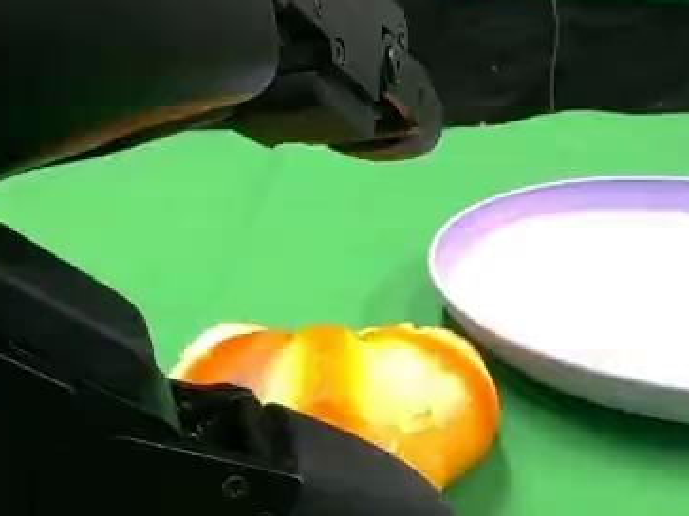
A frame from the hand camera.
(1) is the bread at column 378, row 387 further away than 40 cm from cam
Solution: No
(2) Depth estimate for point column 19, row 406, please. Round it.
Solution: 8 cm
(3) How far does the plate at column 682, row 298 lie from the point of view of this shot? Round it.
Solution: 33 cm
